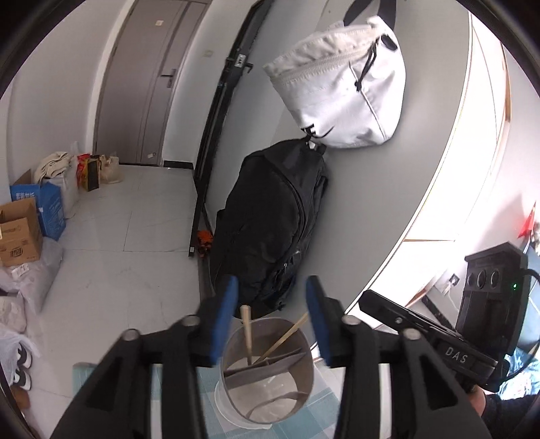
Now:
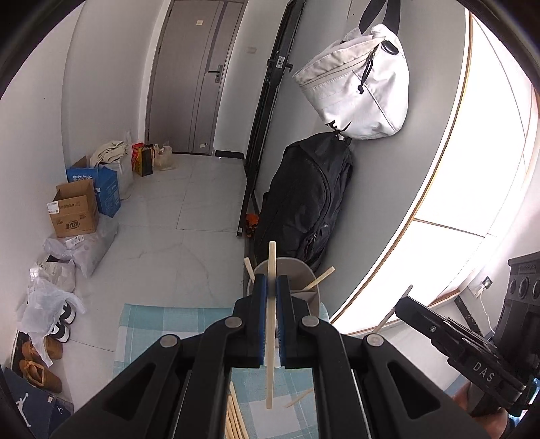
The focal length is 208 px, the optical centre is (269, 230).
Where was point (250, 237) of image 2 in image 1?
[204, 257]
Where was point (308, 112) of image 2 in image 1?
[269, 117]
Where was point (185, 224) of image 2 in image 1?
[133, 245]
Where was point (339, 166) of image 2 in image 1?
[313, 181]
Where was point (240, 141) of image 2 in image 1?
[190, 150]
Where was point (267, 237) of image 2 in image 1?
[226, 266]
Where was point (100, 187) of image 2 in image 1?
[43, 206]
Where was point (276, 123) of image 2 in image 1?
[229, 130]
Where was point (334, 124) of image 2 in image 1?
[312, 129]
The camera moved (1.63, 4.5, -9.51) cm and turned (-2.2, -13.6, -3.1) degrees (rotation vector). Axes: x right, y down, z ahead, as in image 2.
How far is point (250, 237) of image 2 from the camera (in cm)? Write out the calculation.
Same point in image 1: (204, 257)
Lens distortion: small
With the camera's turn undone = (204, 257) rotated by (2.2, 13.6, 3.1) degrees = (254, 246)
Shift in y = 246 - 237 = 9 px, too small to triangulate
Depth by eye ≈ 119.5 cm
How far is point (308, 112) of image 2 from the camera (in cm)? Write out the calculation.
Same point in image 1: (269, 117)
Lens distortion: too large to triangulate
Depth by eye ≈ 74.8 cm
